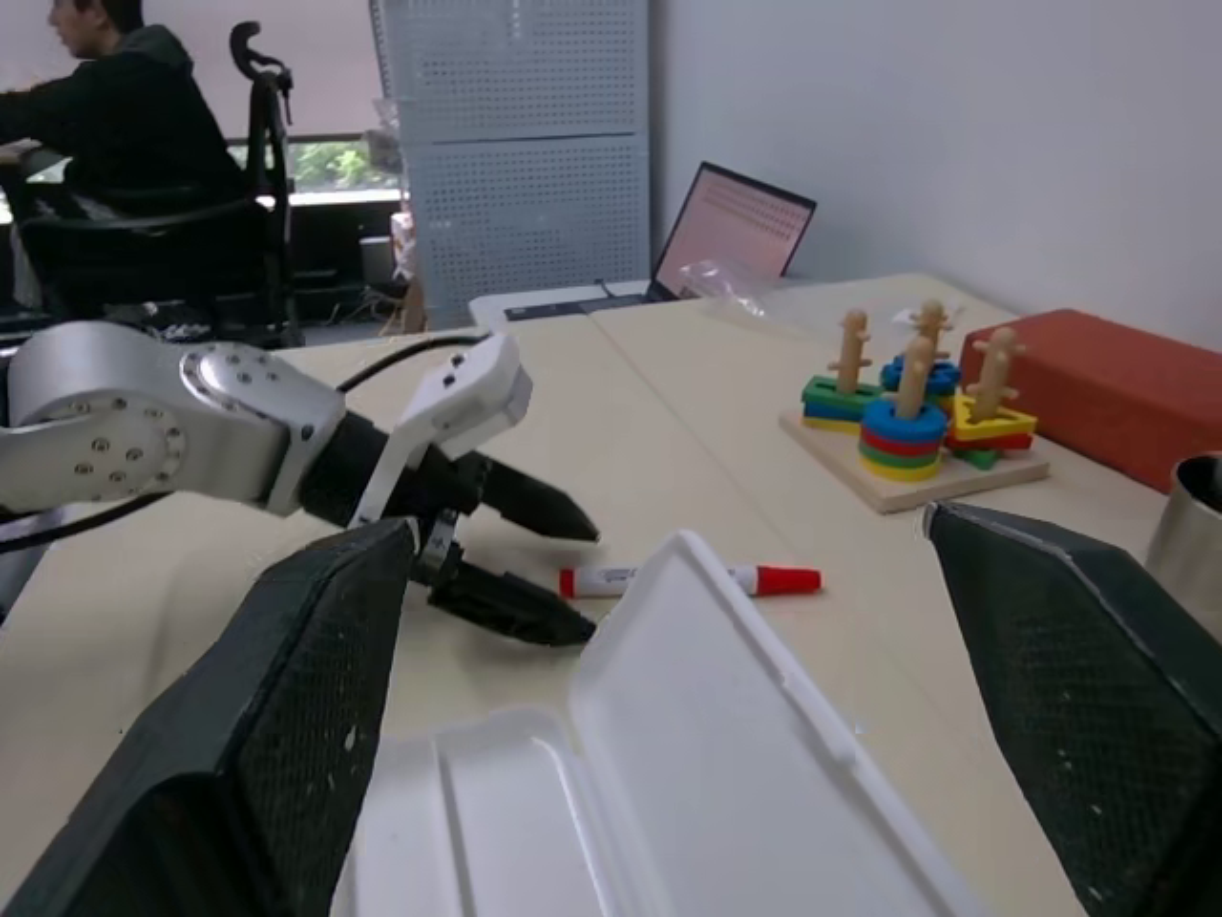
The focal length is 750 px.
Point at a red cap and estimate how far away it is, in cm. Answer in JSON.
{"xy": [778, 581], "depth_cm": 38.8}
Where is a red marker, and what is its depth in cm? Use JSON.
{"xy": [587, 581], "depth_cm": 38.6}
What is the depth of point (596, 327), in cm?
76.6
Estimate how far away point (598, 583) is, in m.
0.386
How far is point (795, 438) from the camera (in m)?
0.548
